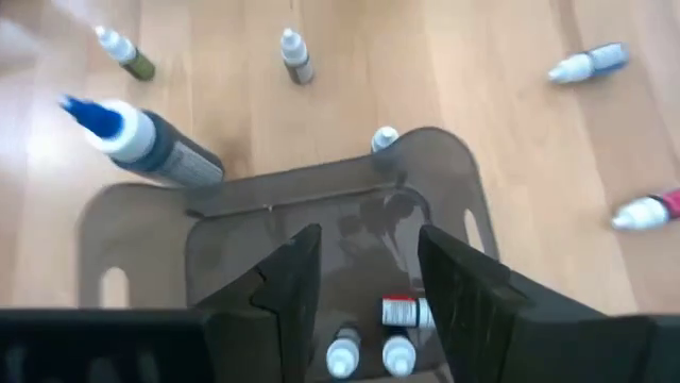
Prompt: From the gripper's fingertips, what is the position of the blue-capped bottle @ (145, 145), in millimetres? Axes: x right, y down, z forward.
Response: [-109, -42, 64]

